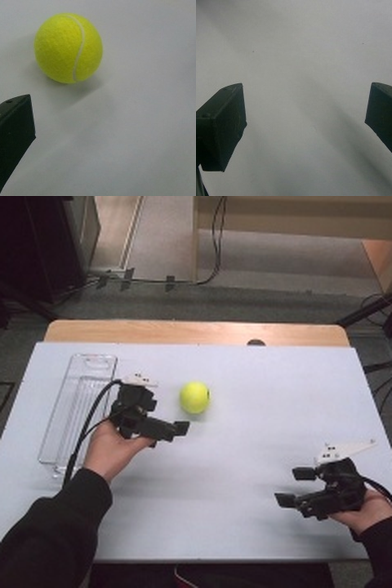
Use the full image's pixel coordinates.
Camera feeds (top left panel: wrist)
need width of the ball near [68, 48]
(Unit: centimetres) 6.2
